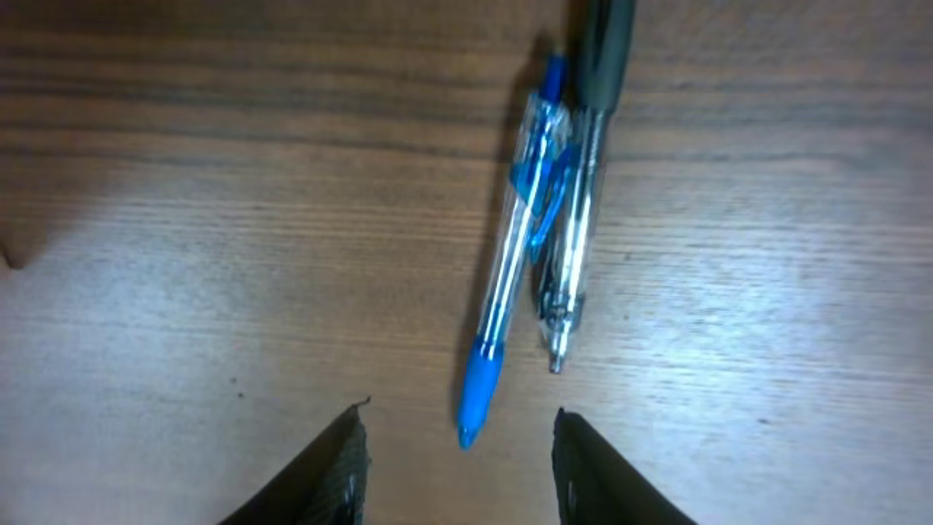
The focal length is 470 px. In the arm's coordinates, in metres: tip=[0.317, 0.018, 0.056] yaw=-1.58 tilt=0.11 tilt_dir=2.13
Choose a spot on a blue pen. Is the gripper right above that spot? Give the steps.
Blue pen: at (543, 161)
Going straight down, the gripper lands at: (483, 270)
Gap right in the picture ≈ 0.016 m
Gap up in the picture ≈ 0.040 m
Picture right, in the arm's axes = (cos(yaw), sin(yaw)) = (cos(-1.58), sin(-1.58)) = (-0.009, -1.000)
Picture up, in the arm's axes = (-sin(yaw), cos(yaw)) = (1.000, -0.009)
Move = gap right * picture right + gap up * picture up = 0.016 * (-0.009, -1.000) + 0.040 * (1.000, -0.009) = (0.040, -0.016) m
Target = tip + move = (0.317, 0.018) + (0.040, -0.016) = (0.357, 0.002) m
Length of the move = sqrt(0.040^2 + (-0.016)^2) = 0.043 m
Lined up (within 0.02 m)? 0.043 >= 0.02, so no
